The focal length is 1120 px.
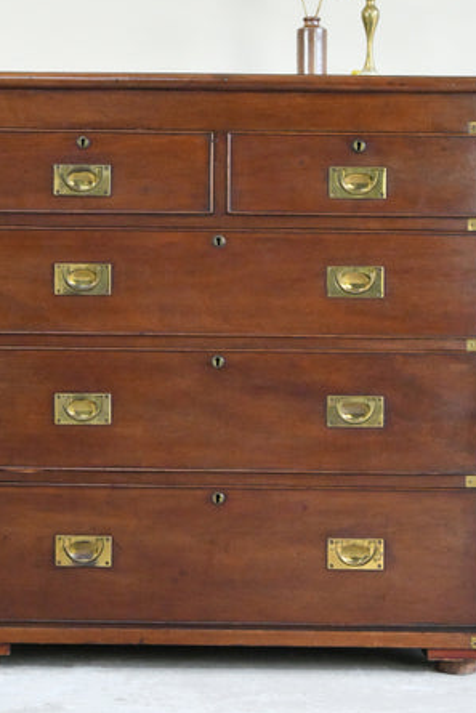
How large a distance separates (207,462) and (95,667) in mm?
549

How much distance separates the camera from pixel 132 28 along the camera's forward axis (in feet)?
10.1

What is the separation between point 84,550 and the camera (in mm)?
2543

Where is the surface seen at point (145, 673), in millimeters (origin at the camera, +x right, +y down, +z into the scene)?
(-212, 721, 2563)

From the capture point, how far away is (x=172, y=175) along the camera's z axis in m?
2.49

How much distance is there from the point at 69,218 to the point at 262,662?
1.13m

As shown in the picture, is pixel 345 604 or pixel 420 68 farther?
pixel 420 68

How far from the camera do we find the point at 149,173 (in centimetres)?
249

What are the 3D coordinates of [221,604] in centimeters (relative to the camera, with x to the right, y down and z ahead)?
(-4, 56, 255)

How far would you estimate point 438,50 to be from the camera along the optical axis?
3108 millimetres

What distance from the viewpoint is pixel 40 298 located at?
98.6 inches

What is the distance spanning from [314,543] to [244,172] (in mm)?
855

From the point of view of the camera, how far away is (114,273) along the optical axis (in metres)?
2.50

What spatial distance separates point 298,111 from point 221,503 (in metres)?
0.90

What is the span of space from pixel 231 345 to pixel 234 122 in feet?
1.64

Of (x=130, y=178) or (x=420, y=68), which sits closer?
(x=130, y=178)

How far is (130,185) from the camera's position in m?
2.49

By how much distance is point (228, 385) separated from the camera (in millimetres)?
2523

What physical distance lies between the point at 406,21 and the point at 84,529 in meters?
1.66

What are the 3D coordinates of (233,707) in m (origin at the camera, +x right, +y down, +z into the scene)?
(-0.01, 0.73, 2.36)

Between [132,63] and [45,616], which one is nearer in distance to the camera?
[45,616]
